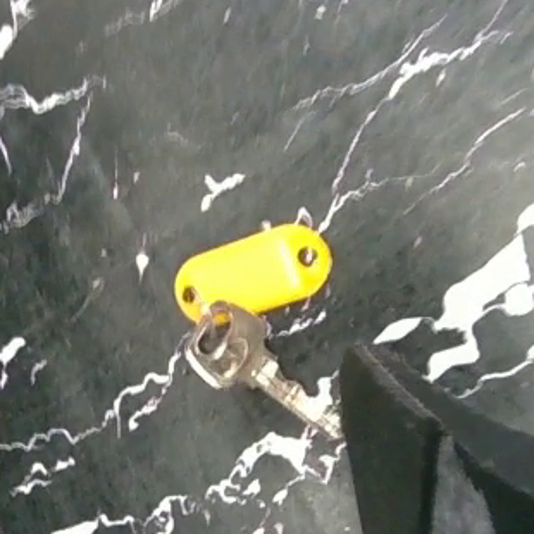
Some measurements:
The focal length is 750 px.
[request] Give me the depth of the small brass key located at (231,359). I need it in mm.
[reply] About 229 millimeters
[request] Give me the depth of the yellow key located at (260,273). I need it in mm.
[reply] About 216 millimeters
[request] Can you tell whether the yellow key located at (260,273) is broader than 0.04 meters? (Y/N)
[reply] N
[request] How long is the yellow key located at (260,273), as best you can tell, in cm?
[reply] About 4.9 centimeters
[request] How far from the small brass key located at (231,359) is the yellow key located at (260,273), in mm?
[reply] About 30 millimeters
